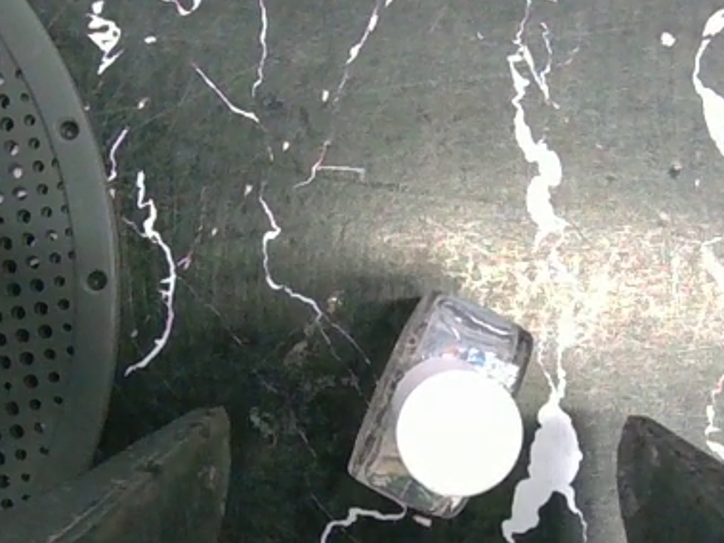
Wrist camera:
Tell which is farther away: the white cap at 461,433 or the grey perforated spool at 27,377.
the grey perforated spool
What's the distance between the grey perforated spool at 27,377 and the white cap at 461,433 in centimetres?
10 centimetres
